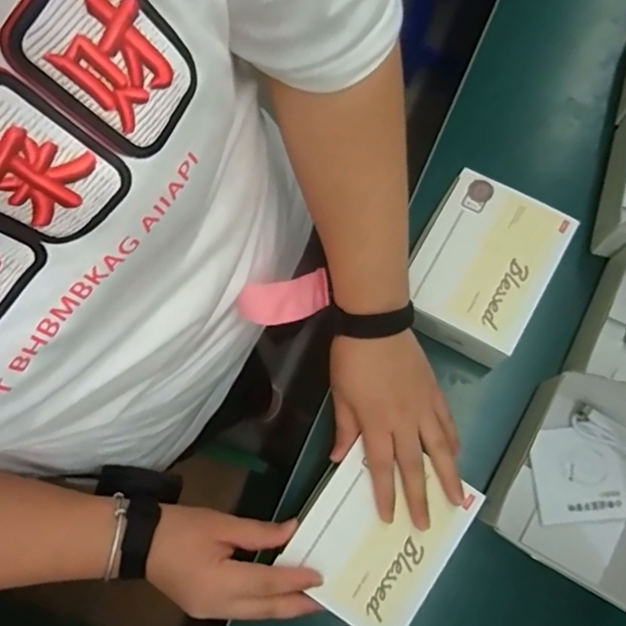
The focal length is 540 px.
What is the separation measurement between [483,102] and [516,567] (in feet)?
1.636

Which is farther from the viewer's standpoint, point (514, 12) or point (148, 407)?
point (514, 12)

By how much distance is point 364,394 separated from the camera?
43.2 centimetres

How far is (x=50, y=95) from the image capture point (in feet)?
0.531

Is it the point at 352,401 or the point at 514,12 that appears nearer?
the point at 352,401

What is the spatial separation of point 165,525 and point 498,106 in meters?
0.547

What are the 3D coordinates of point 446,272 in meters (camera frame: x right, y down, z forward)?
(0.121, -0.037, 0.492)

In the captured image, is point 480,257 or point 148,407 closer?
point 148,407

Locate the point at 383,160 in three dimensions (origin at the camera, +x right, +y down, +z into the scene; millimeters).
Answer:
(47, -102, 363)

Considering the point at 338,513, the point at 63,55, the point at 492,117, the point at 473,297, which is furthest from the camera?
the point at 492,117

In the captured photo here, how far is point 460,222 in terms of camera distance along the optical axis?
1.647 feet

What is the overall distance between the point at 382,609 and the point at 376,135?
35.5cm

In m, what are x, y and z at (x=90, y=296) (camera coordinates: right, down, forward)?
(-0.086, -0.006, 0.209)

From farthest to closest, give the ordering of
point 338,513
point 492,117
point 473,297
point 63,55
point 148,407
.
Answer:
point 492,117 → point 473,297 → point 338,513 → point 148,407 → point 63,55

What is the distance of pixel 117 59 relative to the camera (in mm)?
167

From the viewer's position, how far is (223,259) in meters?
0.321

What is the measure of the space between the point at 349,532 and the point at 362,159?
0.288 meters

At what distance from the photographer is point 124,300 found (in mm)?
236

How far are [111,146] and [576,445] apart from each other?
1.543 feet

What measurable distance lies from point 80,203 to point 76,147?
1.9 cm

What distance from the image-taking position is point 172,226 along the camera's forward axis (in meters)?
0.224

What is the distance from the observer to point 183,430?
20.02 inches

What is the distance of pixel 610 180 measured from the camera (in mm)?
516
